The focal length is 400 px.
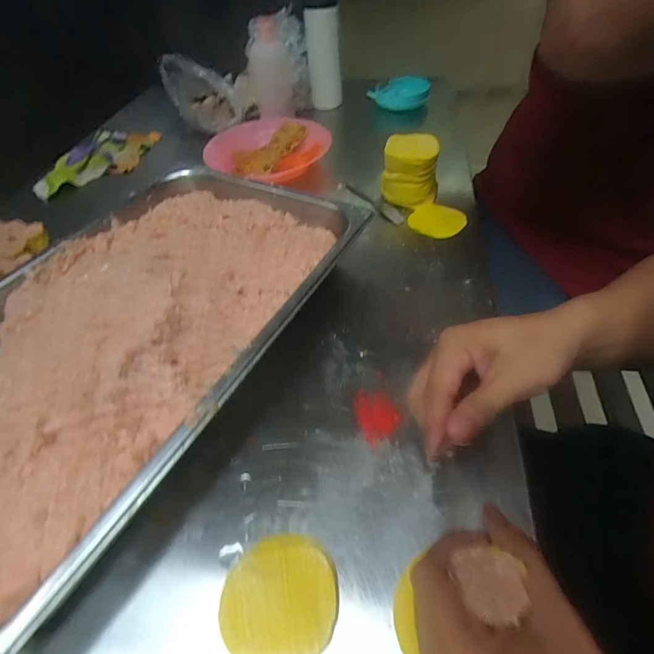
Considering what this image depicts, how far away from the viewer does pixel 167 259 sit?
477mm

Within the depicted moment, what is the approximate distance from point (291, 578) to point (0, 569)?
0.624 ft

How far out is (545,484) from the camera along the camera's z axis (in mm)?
439

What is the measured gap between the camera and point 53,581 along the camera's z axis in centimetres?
24.4

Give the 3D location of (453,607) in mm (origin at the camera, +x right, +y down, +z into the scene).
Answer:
(58, 128, 181)

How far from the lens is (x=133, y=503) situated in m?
0.27

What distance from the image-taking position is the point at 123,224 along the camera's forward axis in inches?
20.21

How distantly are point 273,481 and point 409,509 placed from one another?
4.55 inches

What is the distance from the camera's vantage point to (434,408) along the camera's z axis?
0.25 metres

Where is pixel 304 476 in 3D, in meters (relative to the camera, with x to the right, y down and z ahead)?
(-0.019, 0.129, 0.341)

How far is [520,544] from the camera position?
0.20 meters

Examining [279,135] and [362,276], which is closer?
[362,276]

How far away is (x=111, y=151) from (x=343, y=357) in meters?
0.65

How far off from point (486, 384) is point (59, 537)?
0.30m

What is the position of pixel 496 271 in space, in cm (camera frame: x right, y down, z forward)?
(27.4, -9.0, 64.4)

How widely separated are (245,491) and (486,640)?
0.22 metres

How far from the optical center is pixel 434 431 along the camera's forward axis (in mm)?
244

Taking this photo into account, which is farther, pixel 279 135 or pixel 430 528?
pixel 279 135

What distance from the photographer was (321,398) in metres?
0.39

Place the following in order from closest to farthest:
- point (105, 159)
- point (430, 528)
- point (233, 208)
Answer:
point (430, 528) → point (233, 208) → point (105, 159)

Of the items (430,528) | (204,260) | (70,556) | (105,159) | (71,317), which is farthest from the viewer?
(105,159)

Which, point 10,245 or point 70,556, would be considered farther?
point 10,245

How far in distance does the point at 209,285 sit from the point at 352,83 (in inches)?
33.83
